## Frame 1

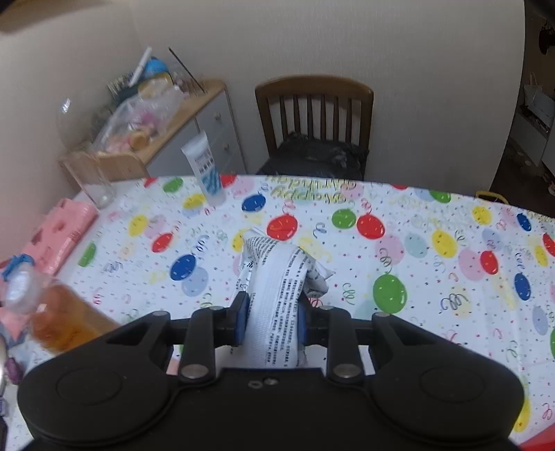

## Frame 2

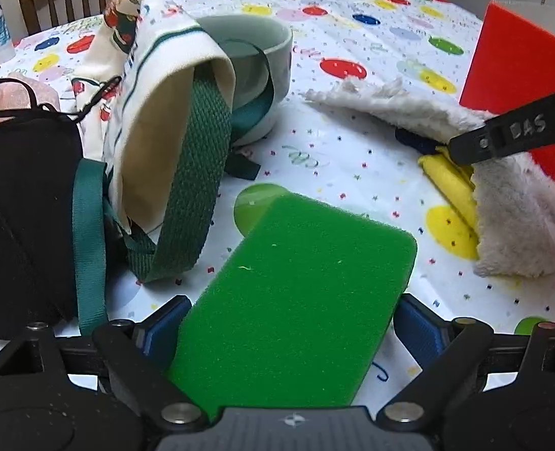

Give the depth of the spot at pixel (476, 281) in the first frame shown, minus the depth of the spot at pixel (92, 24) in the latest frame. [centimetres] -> -18.6 centimetres
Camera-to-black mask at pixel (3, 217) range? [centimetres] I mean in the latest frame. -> around 14.8 centimetres
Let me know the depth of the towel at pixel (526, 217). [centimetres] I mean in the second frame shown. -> around 17.3 centimetres
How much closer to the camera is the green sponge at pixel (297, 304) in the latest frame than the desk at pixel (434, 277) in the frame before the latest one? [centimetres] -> 14.3 centimetres
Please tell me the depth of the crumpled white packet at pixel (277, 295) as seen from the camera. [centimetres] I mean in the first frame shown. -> around 12.3 centimetres
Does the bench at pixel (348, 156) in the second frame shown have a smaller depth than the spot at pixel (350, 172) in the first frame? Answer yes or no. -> yes
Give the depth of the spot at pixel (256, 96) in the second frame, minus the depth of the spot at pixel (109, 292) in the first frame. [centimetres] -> -12.1 centimetres
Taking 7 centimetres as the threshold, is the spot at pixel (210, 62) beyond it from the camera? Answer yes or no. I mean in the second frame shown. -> yes
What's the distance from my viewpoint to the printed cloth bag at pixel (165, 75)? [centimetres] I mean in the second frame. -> around 14.1 centimetres
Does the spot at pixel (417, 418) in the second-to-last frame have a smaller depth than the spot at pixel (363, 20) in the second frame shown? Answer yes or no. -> yes
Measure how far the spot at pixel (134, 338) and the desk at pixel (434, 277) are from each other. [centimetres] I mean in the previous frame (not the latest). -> around 31.9 centimetres
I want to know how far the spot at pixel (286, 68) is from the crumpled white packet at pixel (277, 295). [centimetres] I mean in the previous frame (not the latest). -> around 95.7 centimetres
